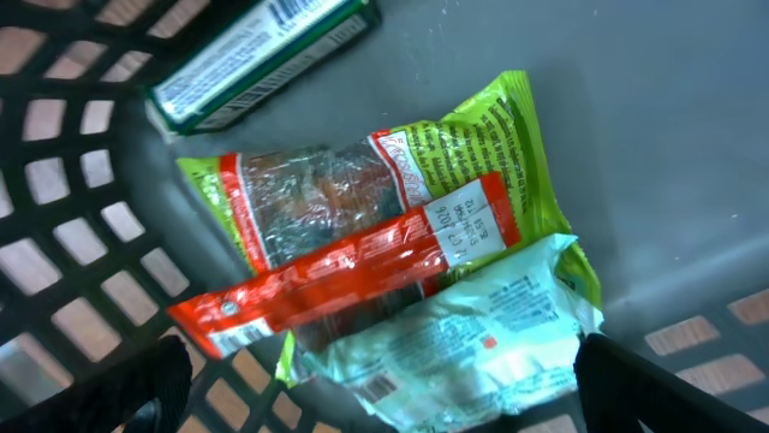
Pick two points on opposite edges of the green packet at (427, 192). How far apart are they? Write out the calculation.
Actual size ≈ 13.6 cm
Endpoints: (235, 244), (546, 160)
Size in pixels = sqrt((546 - 235)^2 + (244 - 160)^2) = 322 px
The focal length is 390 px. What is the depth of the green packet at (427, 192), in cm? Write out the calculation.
Depth = focal length * actual size / size in pixels = 390 * 13.6 / 322 = 16.5 cm
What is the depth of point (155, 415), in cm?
8.2
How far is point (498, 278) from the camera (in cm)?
15.8
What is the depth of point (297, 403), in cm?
22.8
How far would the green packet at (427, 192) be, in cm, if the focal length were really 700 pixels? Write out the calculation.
Depth = focal length * actual size / size in pixels = 700 * 13.6 / 322 = 29.6 cm
